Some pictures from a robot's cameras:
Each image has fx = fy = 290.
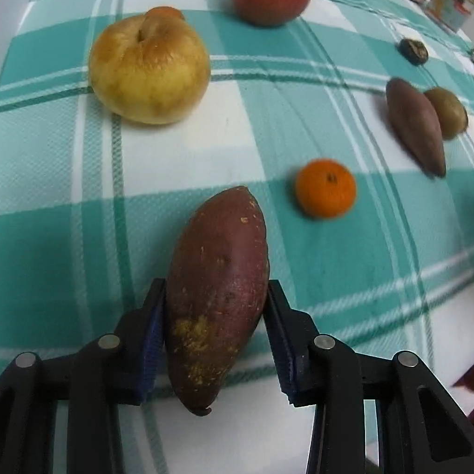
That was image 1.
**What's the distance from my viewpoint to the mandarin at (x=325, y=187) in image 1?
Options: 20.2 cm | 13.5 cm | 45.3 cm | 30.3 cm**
13.5 cm

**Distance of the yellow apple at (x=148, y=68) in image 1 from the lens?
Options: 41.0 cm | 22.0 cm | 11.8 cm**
11.8 cm

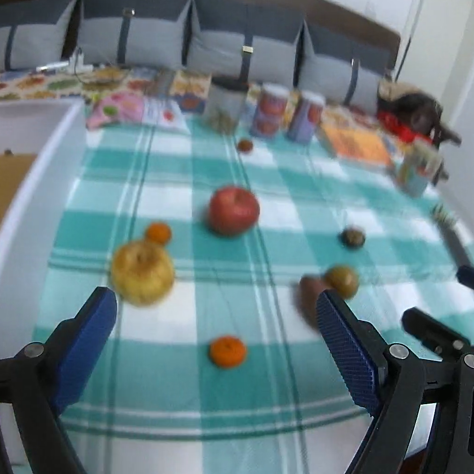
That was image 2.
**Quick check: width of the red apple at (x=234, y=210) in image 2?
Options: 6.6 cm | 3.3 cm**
6.6 cm

